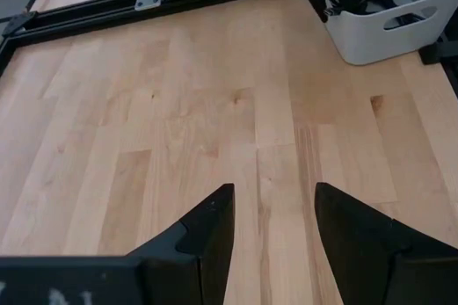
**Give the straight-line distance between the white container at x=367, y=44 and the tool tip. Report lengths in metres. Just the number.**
0.305

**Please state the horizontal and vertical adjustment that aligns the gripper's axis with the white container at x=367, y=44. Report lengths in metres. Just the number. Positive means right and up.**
(0.133, 0.058)

